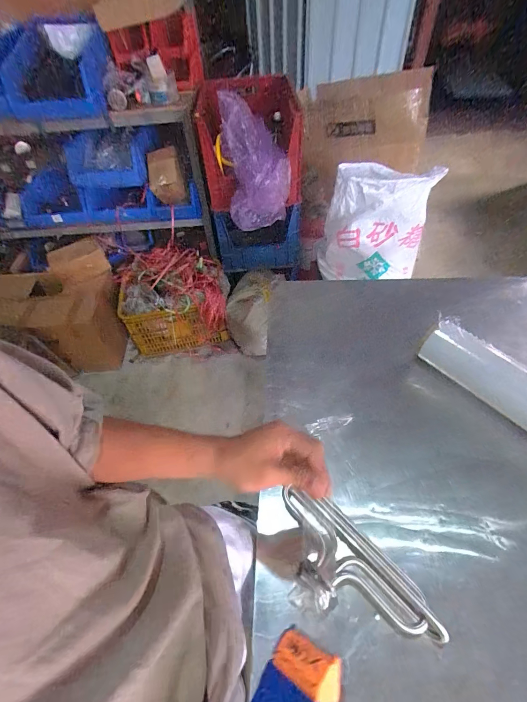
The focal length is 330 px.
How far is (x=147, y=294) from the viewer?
5.662ft

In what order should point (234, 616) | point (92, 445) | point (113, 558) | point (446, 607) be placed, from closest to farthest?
point (113, 558)
point (92, 445)
point (234, 616)
point (446, 607)

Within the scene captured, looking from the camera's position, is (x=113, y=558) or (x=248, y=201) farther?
(x=248, y=201)

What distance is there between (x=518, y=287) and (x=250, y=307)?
107.3 cm

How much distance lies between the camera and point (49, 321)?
1694 mm

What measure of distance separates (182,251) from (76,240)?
0.68 meters

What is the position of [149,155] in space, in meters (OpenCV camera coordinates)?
(-0.518, -0.892, 1.513)

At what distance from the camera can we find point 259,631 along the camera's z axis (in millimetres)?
512

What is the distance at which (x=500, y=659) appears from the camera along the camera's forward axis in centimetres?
48.1

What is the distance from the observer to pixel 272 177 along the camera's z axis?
1.29 metres

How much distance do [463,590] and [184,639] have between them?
1.500 ft

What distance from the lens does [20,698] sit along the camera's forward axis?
0.637 feet

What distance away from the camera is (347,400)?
74.5 centimetres

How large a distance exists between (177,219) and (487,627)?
199.5 centimetres

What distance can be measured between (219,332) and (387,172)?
1.09 m

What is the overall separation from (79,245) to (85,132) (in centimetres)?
56.6

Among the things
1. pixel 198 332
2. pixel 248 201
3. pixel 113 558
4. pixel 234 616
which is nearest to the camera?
pixel 113 558

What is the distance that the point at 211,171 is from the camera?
63.16 inches

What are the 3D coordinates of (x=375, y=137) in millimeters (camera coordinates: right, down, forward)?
(548, -1044, 1618)

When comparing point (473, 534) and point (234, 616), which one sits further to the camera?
point (473, 534)

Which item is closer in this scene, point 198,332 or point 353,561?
point 353,561

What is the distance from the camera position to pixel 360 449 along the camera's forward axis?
68.3 centimetres

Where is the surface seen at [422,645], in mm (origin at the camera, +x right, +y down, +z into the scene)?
(238, 440, 495)
